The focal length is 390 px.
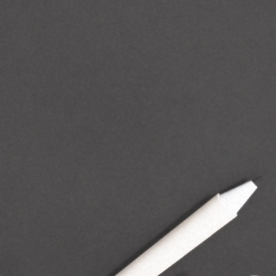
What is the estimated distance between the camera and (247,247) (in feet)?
0.454

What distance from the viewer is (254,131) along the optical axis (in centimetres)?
12.0

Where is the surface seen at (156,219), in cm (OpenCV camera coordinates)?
(0.6, 2.8, 13.3)

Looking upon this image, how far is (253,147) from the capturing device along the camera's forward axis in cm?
12.2

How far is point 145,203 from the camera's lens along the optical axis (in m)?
0.130

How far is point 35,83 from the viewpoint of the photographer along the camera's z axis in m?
0.112

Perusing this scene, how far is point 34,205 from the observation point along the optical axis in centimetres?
12.9

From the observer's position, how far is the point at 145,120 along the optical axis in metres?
0.118

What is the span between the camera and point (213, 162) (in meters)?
0.124

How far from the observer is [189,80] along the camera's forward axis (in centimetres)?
11.3
